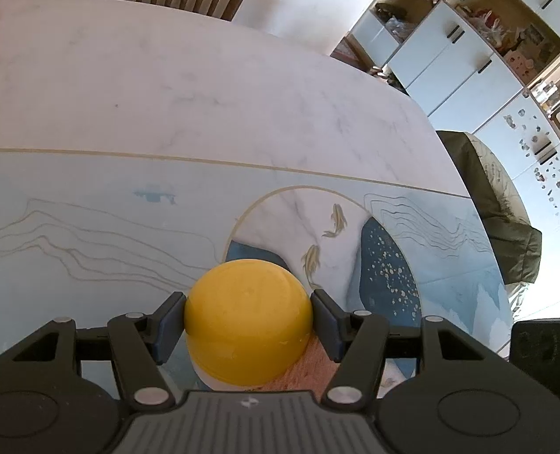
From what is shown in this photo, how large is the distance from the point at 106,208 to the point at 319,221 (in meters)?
0.21

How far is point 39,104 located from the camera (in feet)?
0.78

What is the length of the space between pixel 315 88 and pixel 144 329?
0.46 metres

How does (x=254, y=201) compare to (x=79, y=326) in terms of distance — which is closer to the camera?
(x=79, y=326)

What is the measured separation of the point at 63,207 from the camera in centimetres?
21.6

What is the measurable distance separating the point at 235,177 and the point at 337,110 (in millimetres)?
244

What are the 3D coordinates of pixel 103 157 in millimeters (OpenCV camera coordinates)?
(-152, -61, 253)

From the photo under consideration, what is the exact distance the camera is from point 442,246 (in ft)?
1.51

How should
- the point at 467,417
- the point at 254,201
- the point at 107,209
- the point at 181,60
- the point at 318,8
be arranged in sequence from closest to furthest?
1. the point at 467,417
2. the point at 107,209
3. the point at 254,201
4. the point at 181,60
5. the point at 318,8

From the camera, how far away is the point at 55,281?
0.19 meters

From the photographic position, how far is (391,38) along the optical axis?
7.372 ft

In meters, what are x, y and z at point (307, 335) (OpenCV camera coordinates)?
(0.012, 0.045, 0.133)

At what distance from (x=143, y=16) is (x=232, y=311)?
44.7 cm

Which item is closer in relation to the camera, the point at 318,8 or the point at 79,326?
the point at 79,326

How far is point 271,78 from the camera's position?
431mm

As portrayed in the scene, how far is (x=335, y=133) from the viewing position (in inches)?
17.37

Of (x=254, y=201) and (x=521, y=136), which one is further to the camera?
(x=521, y=136)

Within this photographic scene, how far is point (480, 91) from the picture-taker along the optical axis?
175.6 centimetres

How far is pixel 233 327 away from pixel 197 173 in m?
0.20

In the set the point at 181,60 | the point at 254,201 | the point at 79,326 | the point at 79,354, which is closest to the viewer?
the point at 79,354

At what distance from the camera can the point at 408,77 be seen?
218.7cm

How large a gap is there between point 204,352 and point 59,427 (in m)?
0.09

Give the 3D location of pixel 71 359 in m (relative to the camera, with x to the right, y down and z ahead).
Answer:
(-0.048, 0.032, 0.062)
